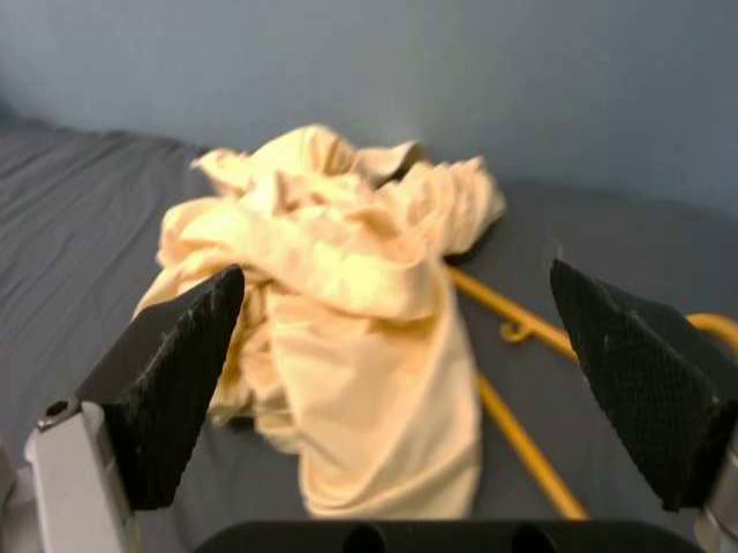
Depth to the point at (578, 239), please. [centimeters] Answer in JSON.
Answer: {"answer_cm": 42.3}
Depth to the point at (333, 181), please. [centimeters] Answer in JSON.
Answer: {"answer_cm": 43.4}
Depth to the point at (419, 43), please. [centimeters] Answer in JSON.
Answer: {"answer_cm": 48.6}
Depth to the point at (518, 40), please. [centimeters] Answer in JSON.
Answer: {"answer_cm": 43.8}
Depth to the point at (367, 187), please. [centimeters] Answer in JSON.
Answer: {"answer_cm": 42.8}
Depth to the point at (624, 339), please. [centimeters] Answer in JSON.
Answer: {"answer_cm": 9.0}
